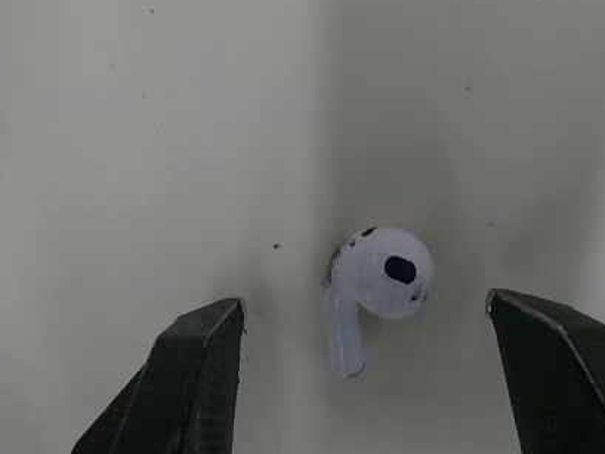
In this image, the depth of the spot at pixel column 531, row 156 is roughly 3.8 in.
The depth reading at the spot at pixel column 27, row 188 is 3.8 in.
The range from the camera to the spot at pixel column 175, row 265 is 4.0 in.
